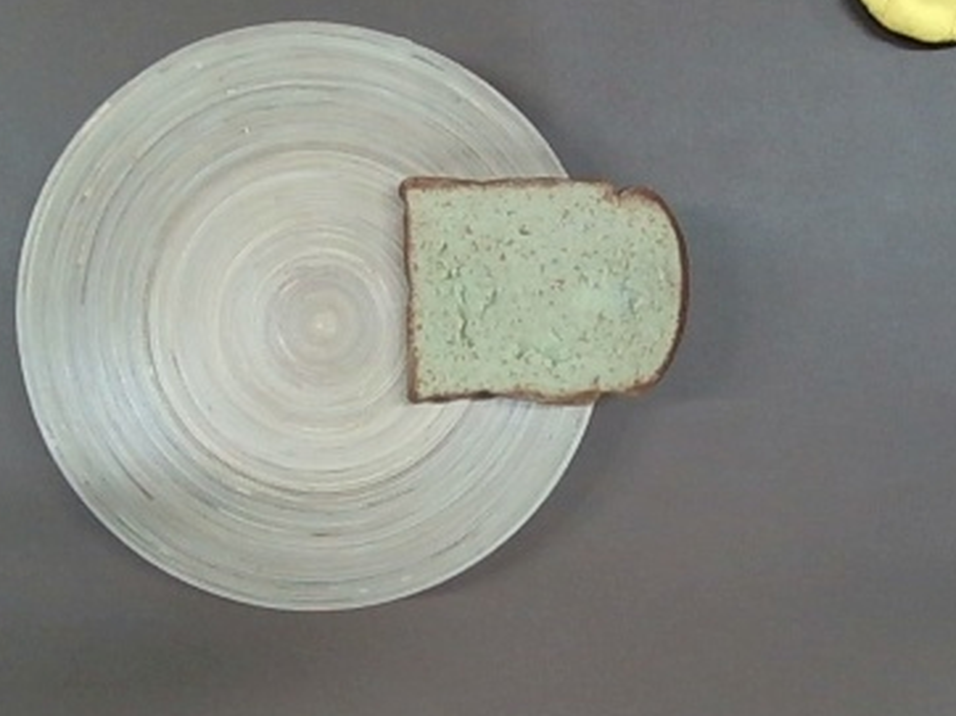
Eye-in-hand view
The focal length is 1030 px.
[request] Suppose the plate located at column 209, row 268 and a cup placed at the exact middle of the image trade positions. Which way does the plate located at column 209, row 268 travel, right or left?
A) right
B) left
[reply] A)
[request] Which of the image's two halves, left or right, should you print if you want the part of the plate located at column 209, row 268 in the print?
A) left
B) right
[reply] A)
